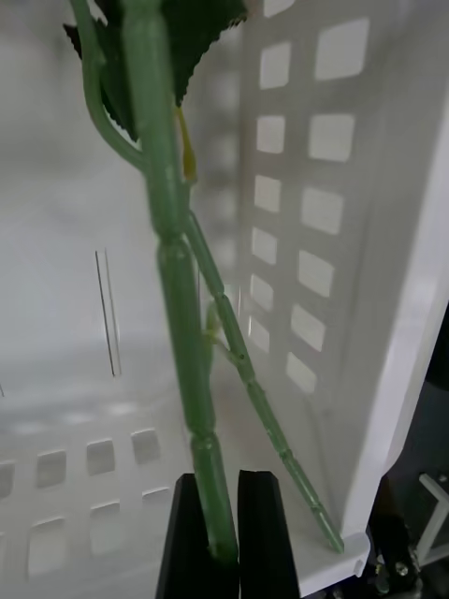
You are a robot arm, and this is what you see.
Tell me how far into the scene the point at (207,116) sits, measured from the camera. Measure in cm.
16.5 cm

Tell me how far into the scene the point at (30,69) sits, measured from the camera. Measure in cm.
13.8 cm

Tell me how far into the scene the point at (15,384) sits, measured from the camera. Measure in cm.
18.8 cm

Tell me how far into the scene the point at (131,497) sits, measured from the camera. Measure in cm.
18.2 cm

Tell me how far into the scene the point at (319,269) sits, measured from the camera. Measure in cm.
14.1 cm

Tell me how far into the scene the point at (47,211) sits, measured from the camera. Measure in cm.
16.0 cm

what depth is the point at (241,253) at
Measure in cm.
19.4 cm

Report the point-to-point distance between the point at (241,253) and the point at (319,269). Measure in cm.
6.1 cm

